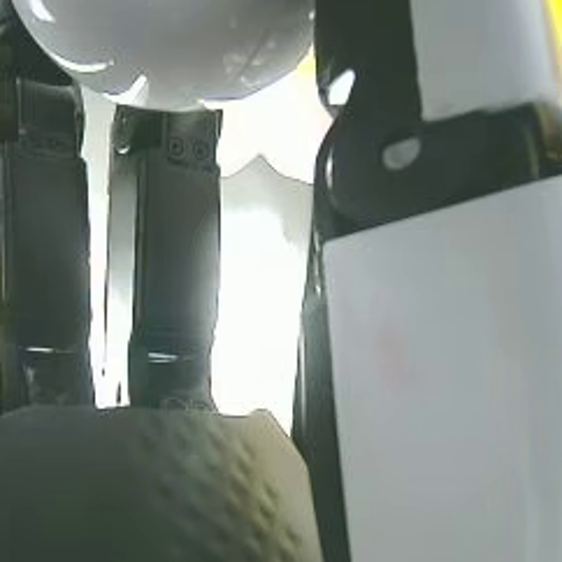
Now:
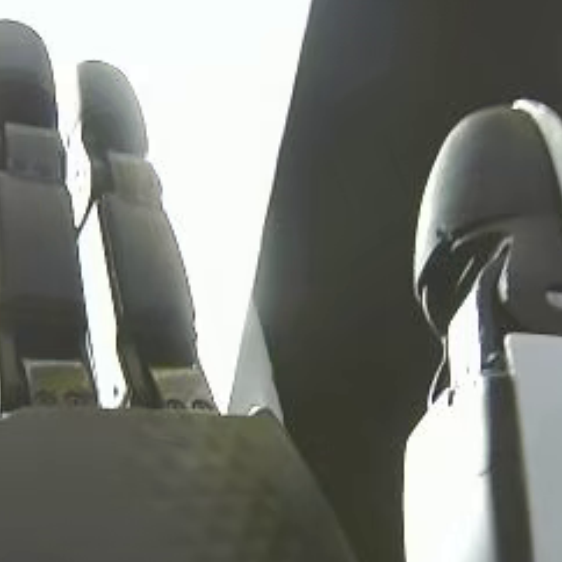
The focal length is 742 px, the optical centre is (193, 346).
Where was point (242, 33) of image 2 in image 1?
[230, 399]
